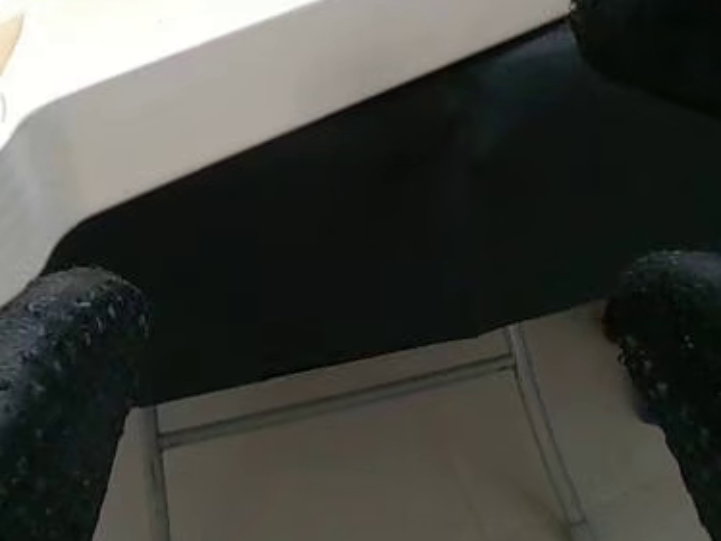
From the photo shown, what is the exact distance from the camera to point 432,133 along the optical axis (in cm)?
24.8

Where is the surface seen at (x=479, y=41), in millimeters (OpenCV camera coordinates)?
(38, -73, 245)

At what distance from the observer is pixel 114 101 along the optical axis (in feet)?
0.654

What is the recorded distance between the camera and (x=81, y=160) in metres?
0.201

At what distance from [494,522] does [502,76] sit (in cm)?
75.9

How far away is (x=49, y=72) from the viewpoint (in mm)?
195

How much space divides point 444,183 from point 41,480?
20.3cm

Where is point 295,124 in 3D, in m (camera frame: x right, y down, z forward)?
(-0.019, -0.044, 0.230)

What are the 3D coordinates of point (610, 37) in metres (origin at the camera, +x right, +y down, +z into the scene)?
(0.037, -0.034, 0.114)

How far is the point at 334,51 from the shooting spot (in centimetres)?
22.4

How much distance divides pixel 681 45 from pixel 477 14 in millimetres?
146

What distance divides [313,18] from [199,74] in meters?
0.036

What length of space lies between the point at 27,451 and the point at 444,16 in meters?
0.200

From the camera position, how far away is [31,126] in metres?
0.183

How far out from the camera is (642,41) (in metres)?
0.109

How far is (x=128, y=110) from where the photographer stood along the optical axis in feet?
0.665

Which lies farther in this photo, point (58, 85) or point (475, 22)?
point (475, 22)

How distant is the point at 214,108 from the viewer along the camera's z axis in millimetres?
216

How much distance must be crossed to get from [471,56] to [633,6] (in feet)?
0.471
